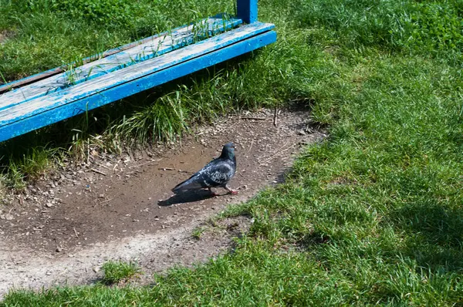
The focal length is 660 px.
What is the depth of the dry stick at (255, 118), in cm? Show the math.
Edges: (240, 118), (266, 119)
Physical size ≈ 24.8 cm
Apparent size = √((266 - 240)² + (119 - 118)²) = 26 px
Distance = focal length · physical size / apparent size = 660 · 24.8 / 26 = 629.5 cm
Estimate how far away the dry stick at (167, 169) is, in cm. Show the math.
Edges: (158, 169), (174, 169)
Physical size ≈ 14.2 cm
Apparent size = 174 - 158 = 16 px
Distance = focal length · physical size / apparent size = 660 · 14.2 / 16 = 585.8 cm
